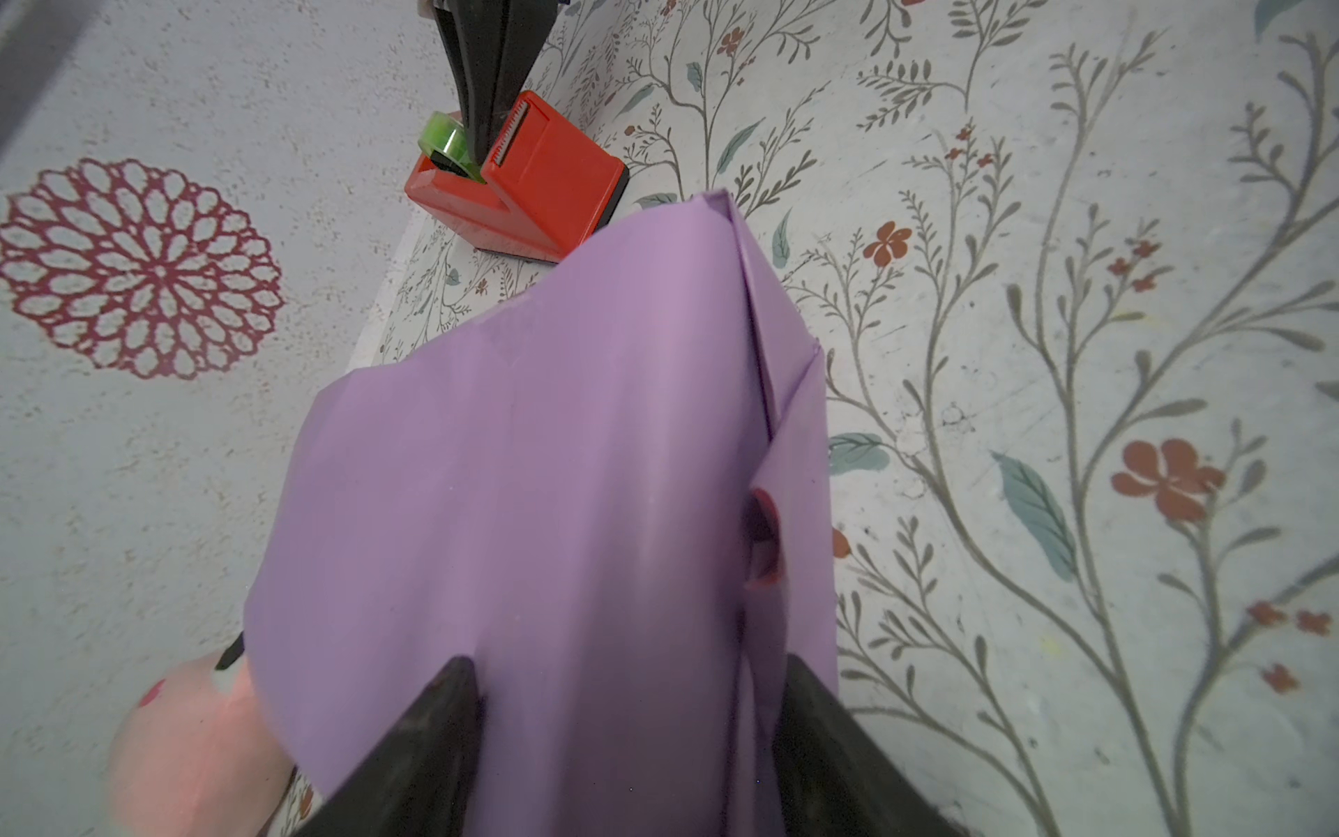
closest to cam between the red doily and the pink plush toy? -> That would be the pink plush toy.
